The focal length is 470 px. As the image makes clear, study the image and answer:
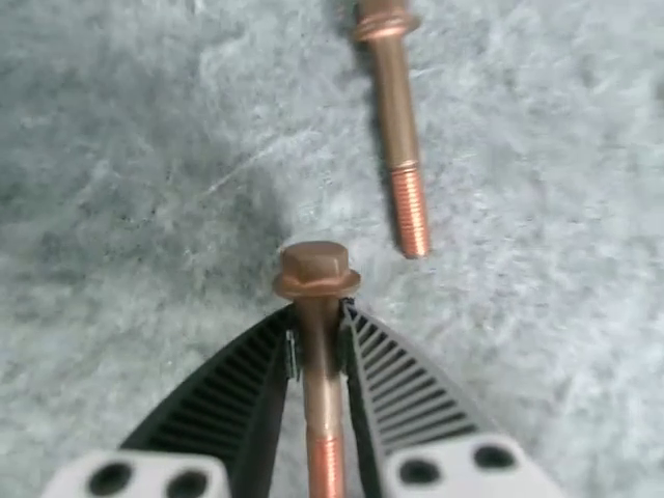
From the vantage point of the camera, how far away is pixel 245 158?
138 mm

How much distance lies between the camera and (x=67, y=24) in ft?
0.41

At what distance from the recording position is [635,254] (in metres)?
0.16

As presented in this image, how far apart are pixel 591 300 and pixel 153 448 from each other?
0.15 metres

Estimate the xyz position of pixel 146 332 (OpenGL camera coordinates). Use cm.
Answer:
(-5.4, -2.5, -13.7)

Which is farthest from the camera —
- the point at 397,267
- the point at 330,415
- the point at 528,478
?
the point at 397,267

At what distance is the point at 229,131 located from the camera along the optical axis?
5.36 inches

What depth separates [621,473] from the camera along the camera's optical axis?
17.0 cm

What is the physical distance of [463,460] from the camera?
7.1cm

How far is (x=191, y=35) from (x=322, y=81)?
0.127 ft

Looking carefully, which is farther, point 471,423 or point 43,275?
point 43,275

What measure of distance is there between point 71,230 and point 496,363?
0.452ft

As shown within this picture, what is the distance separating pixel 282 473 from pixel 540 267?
0.11 metres

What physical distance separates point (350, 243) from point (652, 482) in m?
0.15

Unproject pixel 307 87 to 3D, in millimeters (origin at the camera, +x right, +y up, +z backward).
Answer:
(-7, 47, -139)

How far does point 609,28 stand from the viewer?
0.502ft

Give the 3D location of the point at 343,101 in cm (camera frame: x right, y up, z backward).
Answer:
(0.3, 4.4, -14.1)

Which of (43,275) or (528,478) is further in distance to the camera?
(43,275)

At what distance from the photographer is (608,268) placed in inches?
6.36

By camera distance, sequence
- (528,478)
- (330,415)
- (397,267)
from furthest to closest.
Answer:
(397,267) > (330,415) > (528,478)

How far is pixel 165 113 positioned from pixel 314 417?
0.09 m

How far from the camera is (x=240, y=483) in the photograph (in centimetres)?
7.6
